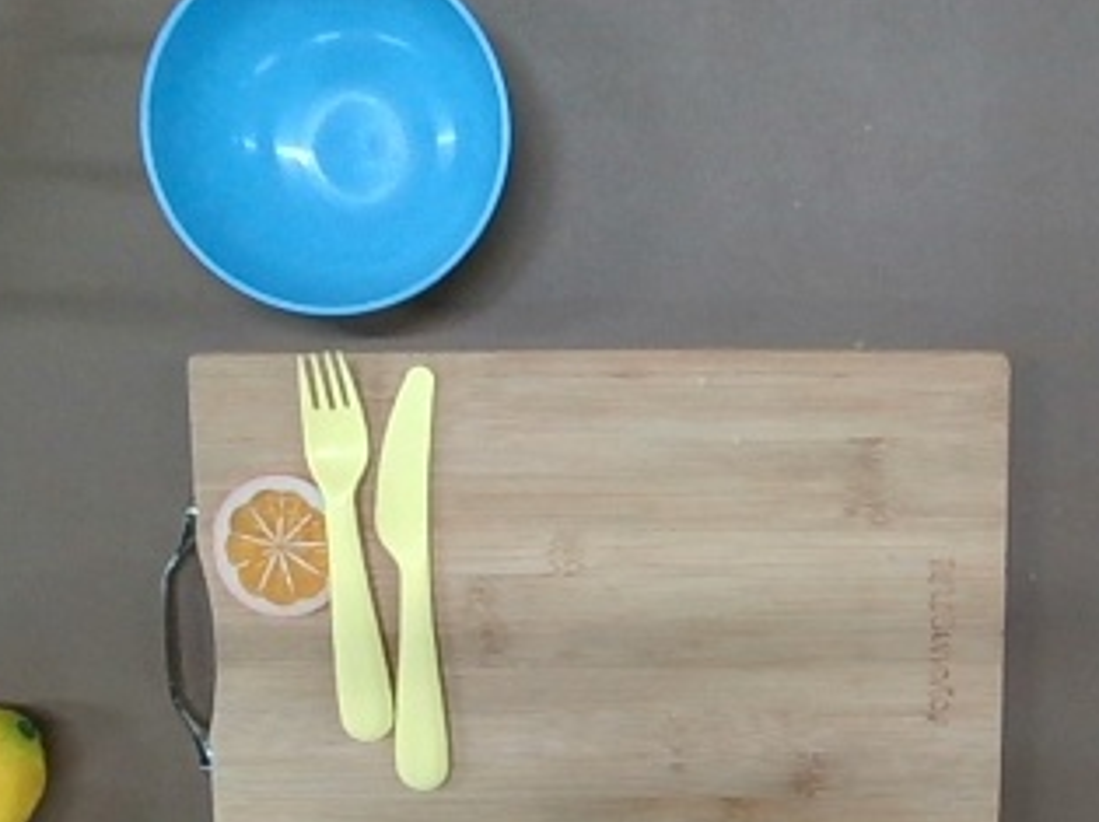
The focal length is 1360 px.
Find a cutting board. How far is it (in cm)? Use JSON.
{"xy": [719, 568], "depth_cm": 55.4}
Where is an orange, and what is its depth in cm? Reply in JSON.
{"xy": [267, 533], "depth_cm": 55.0}
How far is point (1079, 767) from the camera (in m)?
0.579
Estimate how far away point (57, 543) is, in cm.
56.7
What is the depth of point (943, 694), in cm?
56.1
